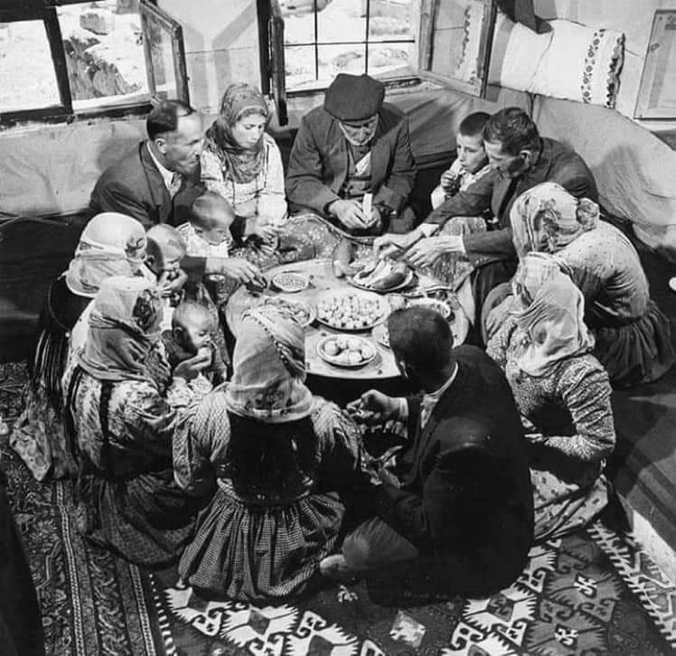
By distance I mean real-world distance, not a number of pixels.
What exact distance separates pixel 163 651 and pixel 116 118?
11.6ft

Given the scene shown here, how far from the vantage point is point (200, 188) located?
4473 mm

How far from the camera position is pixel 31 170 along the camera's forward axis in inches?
207

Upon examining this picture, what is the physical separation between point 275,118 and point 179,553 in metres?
3.18

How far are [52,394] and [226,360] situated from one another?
0.80 metres

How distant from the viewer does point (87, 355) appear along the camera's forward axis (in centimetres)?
341

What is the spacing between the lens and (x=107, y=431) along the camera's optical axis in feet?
11.4

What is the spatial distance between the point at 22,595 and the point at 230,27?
4088 millimetres

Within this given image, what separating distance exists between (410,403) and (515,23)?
394 centimetres

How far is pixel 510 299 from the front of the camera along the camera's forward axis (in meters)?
4.10

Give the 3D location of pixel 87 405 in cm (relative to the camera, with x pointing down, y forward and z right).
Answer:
(31, 345, -101)

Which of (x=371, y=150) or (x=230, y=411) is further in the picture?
(x=371, y=150)

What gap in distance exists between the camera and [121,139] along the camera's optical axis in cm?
539

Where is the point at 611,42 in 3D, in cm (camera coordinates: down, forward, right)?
(-202, 607, 193)

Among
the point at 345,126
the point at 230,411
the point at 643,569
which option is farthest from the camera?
the point at 345,126

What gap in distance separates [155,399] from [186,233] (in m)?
1.19

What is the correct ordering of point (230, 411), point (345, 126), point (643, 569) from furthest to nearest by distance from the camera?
point (345, 126), point (643, 569), point (230, 411)

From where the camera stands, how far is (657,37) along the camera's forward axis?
583 cm

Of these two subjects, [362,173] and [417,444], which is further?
[362,173]

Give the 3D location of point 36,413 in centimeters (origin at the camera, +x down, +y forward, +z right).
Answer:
(42, 423, -148)

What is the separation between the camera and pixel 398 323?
3.15 m

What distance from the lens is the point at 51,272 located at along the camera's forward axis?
16.7ft

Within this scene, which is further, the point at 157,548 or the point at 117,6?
the point at 117,6
